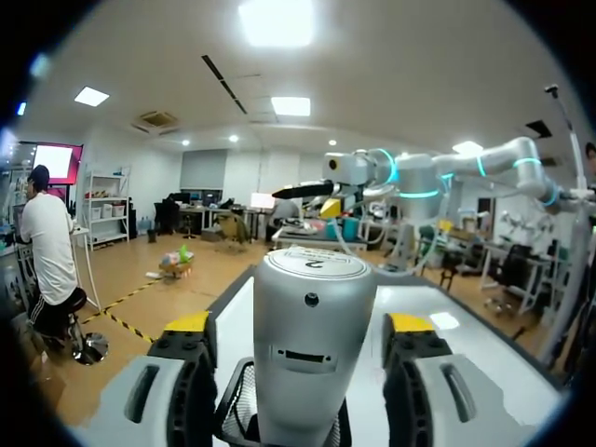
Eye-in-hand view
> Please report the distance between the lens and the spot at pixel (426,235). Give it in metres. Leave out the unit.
2.2
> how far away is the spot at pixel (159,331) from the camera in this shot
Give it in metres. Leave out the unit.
1.1
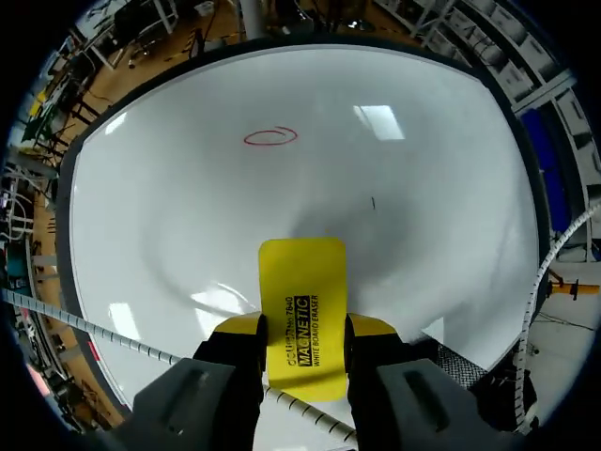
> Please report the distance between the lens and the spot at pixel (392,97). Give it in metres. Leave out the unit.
0.2
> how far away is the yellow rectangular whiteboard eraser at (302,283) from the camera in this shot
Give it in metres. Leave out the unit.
0.1
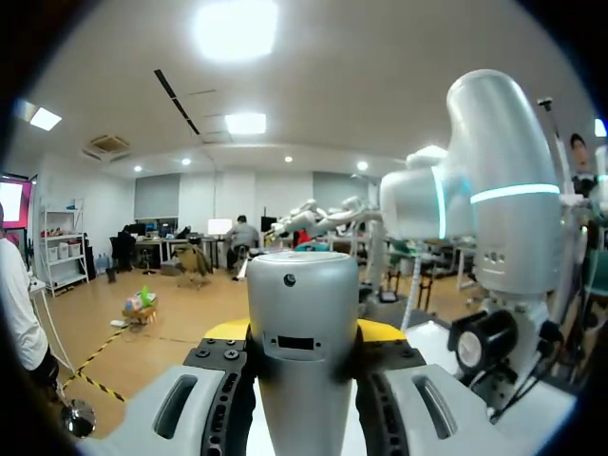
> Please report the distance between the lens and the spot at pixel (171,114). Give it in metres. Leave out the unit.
1.9
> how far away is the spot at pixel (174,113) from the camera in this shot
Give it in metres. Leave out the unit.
1.9
